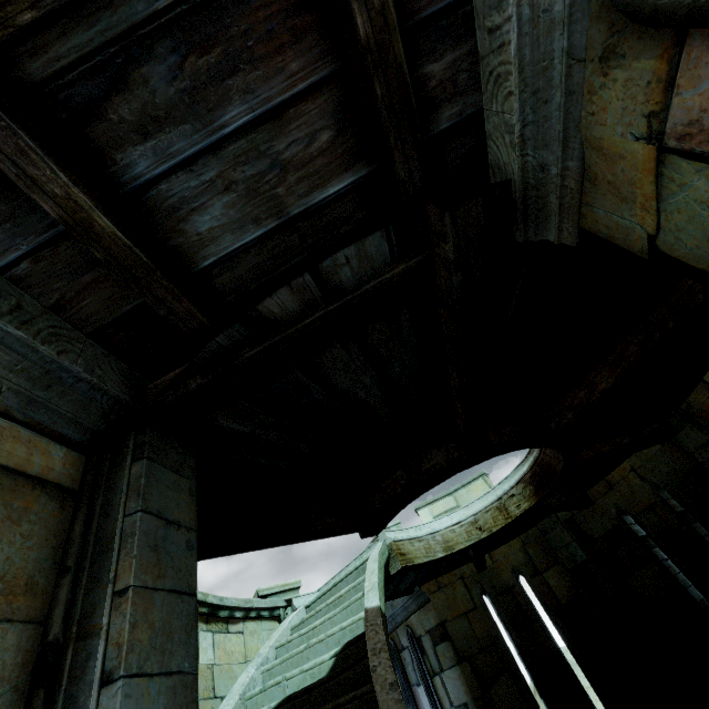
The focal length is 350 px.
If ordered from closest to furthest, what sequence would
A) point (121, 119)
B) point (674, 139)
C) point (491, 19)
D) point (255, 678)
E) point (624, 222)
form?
point (674, 139) < point (121, 119) < point (491, 19) < point (624, 222) < point (255, 678)

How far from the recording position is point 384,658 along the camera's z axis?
436cm

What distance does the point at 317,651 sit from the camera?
527cm

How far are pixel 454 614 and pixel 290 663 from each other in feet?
14.2

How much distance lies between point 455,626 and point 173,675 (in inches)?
326

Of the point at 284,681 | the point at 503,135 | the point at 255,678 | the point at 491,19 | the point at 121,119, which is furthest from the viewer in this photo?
the point at 255,678

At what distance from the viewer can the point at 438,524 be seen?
22.4ft

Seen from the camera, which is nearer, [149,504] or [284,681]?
[149,504]

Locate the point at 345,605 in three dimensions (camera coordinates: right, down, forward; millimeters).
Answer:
(-151, 4012, 5668)

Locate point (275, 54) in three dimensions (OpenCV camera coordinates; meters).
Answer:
(-0.38, -1.44, 1.70)

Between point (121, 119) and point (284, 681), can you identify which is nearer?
point (121, 119)

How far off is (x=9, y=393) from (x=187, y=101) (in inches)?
67.3

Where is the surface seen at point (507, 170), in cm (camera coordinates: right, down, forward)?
(98, -118, 226)

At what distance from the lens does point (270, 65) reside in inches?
67.7

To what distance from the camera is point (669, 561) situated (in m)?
6.88

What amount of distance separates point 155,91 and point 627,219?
8.16ft

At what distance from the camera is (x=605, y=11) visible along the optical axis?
1452 mm

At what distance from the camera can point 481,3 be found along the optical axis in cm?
178

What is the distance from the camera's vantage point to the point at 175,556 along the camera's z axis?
1999mm

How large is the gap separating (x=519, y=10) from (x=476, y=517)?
7.06 metres

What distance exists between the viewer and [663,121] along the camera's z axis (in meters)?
1.46

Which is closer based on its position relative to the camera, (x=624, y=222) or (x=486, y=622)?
(x=624, y=222)

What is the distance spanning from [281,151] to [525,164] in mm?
1455
